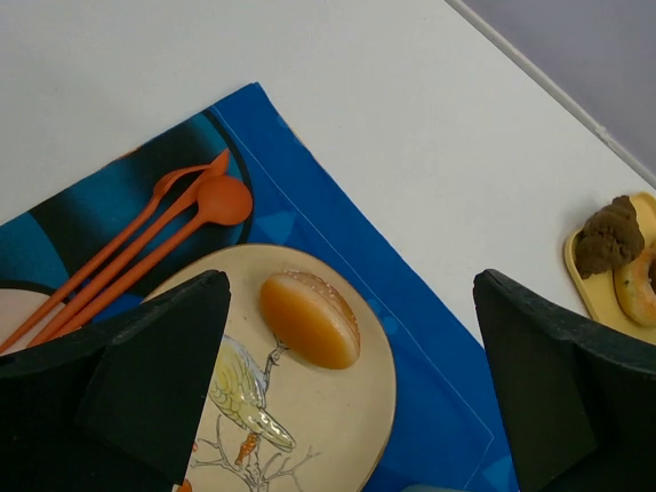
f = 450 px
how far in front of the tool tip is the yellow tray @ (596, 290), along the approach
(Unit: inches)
About 7.3 in
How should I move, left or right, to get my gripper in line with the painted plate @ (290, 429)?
Left
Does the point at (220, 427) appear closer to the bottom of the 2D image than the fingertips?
Yes
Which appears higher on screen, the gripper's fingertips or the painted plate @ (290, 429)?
The gripper's fingertips
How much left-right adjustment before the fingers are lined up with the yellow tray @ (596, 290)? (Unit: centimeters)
Right: 26.6 cm
